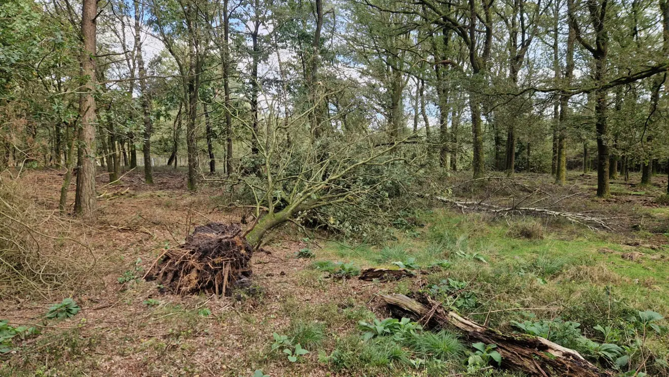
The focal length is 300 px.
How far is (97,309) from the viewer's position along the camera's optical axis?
11.4 feet

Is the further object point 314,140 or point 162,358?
point 314,140

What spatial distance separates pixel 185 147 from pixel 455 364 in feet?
74.3

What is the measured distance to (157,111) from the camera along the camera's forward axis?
8.53m

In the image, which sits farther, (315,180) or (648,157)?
(648,157)

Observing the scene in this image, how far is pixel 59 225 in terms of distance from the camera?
426cm

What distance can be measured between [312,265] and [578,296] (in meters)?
3.73

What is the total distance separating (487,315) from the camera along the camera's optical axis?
130 inches

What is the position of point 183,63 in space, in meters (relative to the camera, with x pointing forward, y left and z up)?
(15.43, 7.66, 6.32)

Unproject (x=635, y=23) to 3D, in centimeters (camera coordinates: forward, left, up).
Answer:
(893, -882, 484)

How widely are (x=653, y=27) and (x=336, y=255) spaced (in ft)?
37.3

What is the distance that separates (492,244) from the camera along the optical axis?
20.2 ft

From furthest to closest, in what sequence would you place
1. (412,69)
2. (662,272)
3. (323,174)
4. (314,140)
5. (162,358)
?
(412,69)
(314,140)
(323,174)
(662,272)
(162,358)

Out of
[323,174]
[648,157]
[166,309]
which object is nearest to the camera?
[166,309]

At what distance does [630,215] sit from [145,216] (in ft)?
41.3

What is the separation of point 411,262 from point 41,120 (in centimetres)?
657

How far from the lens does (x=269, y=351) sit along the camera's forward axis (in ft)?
9.27

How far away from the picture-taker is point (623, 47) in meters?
8.13

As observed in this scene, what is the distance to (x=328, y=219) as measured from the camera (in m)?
7.54

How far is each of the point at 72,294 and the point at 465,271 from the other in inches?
201

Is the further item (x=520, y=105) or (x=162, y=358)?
(x=520, y=105)

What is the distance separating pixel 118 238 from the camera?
6012 millimetres

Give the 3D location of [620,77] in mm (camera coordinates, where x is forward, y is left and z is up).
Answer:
(7266, -6813, 2648)
